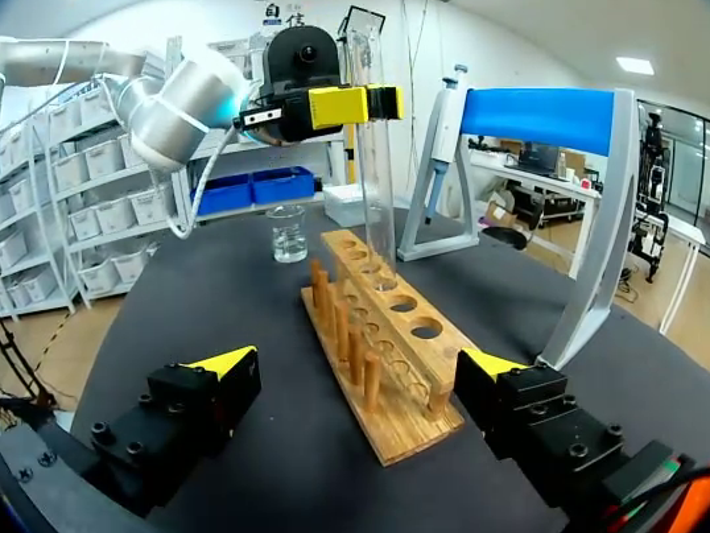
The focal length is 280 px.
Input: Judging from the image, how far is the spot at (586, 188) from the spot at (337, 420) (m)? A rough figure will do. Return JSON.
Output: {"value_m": 1.87}
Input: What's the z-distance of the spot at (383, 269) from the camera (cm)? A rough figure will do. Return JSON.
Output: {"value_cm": 21}
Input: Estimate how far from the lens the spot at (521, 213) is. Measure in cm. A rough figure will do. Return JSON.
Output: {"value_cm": 284}
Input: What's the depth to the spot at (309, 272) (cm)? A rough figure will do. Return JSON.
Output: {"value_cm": 42}
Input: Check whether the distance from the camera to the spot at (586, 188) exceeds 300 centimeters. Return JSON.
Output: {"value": false}
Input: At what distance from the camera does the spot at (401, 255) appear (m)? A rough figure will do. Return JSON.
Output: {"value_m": 0.44}
